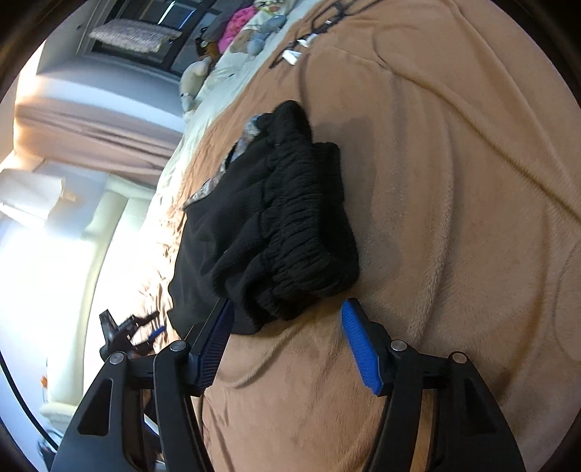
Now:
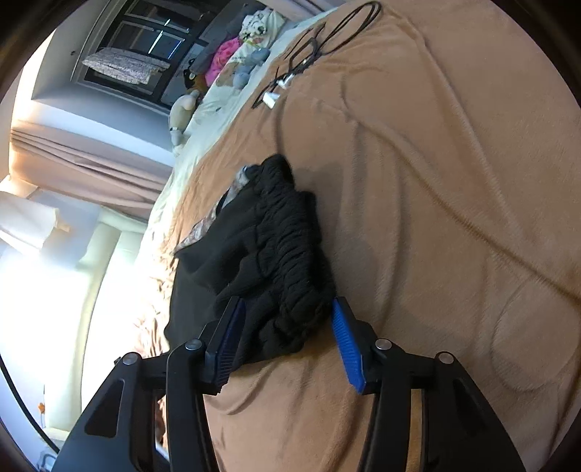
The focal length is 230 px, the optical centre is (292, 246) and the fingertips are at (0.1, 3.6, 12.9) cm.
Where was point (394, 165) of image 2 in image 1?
[438, 111]
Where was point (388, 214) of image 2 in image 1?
[432, 163]
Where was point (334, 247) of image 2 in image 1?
[361, 205]
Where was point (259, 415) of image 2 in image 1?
[274, 388]
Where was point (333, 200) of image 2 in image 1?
[363, 152]
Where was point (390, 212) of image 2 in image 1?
[435, 162]
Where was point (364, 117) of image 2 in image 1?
[400, 66]
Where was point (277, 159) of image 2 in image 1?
[291, 107]
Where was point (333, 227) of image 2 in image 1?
[361, 183]
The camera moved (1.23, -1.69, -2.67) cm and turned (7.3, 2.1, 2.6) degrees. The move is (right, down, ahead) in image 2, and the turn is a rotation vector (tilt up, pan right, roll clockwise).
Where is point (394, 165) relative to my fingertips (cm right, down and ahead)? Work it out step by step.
In image 1: (438, 111)
Lens distortion: too large to triangulate
Depth ≈ 14.3 cm
Right of the camera ≈ 7.2 cm
Down from the camera ≈ -5.7 cm
From the fingertips = (right, down, depth) − fingertips = (7.2, -5.7, 14.3) − (0.1, 3.6, 12.9) = (7.1, -9.3, 1.4) cm
Between the fingers? no
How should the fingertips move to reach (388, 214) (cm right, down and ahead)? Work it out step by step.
In image 1: (432, 163)
Lens distortion: too large to triangulate
Depth ≈ 13.8 cm
Right of the camera ≈ 6.2 cm
Down from the camera ≈ -2.1 cm
From the fingertips = (right, down, depth) − fingertips = (6.2, -2.1, 13.8) − (0.1, 3.6, 12.9) = (6.1, -5.7, 0.9) cm
Between the fingers? no
